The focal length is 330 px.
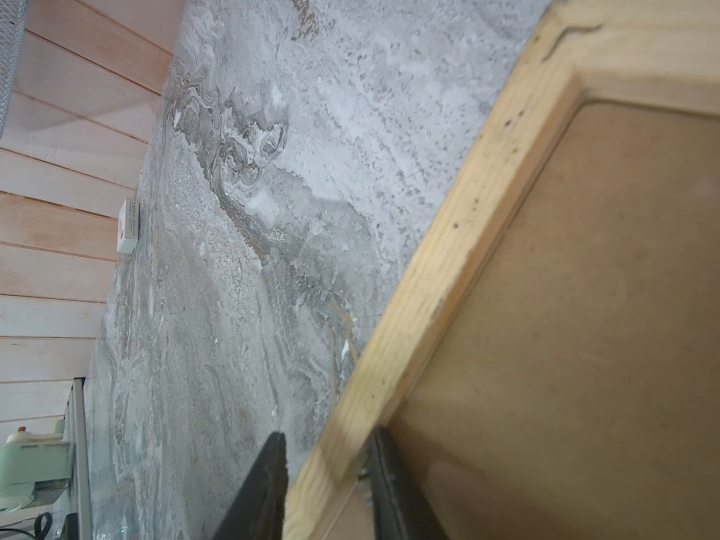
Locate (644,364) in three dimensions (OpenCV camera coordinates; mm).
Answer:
(52, 16, 67)

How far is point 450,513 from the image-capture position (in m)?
0.09

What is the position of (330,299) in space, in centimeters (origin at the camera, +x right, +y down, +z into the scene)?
(-1.4, 1.1, 13.9)

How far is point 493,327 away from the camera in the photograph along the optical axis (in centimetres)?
8.3

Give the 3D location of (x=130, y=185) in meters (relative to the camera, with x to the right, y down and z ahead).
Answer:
(-0.349, -0.120, 0.468)

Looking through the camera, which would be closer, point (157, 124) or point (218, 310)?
point (218, 310)

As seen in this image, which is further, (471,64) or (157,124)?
(157,124)

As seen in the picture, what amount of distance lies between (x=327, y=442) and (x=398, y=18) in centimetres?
15.3

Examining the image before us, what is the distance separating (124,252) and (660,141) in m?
0.49

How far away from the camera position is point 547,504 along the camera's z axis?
7.5cm

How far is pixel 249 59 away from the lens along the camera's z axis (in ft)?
0.73

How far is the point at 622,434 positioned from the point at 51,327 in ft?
2.20

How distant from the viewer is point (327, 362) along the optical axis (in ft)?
0.44

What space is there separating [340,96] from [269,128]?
0.06m

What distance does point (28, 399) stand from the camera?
49.2 cm

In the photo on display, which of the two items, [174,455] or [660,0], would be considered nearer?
[660,0]

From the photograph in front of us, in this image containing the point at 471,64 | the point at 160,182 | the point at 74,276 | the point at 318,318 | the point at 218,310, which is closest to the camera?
the point at 471,64

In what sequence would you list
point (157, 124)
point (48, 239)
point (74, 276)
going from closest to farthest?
point (157, 124), point (48, 239), point (74, 276)

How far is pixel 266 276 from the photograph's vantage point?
0.17 metres

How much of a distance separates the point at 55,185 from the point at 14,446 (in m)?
0.33

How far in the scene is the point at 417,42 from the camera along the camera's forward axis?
126mm

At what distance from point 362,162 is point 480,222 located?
0.07 meters

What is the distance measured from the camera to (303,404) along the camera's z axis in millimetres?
141
